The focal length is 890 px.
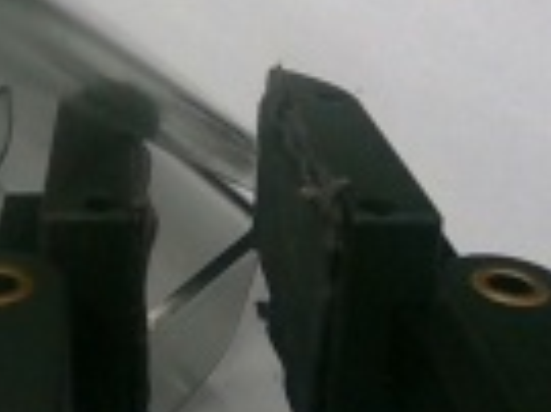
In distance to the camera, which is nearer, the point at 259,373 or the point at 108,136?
the point at 108,136

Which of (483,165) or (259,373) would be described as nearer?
(259,373)

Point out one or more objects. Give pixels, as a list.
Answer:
- wall (197, 140)

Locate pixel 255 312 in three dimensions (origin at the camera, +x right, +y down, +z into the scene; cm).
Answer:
(-0.5, 2.0, 17.4)

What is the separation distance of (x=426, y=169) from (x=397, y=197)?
0.127 meters

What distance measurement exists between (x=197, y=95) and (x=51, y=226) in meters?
0.134

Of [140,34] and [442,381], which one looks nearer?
[442,381]

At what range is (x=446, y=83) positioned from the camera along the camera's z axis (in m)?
0.222

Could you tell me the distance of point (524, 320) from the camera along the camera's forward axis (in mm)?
73

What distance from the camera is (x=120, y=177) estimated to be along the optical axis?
0.267 ft

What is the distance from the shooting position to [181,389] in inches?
6.03

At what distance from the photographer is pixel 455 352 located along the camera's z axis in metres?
0.071

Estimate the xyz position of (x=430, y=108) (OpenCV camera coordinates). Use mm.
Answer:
(35, -23, 216)

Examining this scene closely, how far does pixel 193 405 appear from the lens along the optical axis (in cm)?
16.0

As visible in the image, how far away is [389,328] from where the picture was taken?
0.260 feet

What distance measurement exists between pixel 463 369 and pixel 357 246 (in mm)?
12

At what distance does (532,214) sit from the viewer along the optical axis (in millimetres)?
202

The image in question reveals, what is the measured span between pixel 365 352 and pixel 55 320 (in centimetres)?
2.8
